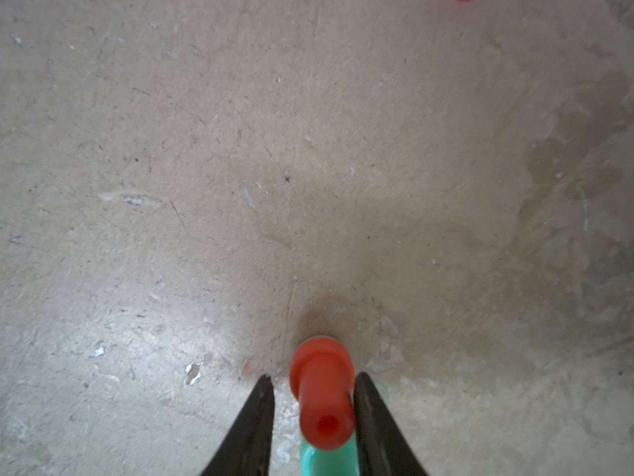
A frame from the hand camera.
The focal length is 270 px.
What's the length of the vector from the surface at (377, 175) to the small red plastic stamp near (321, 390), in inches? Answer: About 3.1 inches.
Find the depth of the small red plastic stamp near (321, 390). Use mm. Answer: Looks like 86 millimetres.
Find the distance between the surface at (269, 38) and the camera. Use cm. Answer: The surface at (269, 38) sits about 10.3 centimetres away.
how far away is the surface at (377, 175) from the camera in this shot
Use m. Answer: 0.113 metres from the camera.
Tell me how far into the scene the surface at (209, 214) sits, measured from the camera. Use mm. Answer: Depth: 107 millimetres.
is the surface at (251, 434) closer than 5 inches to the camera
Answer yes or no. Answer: yes
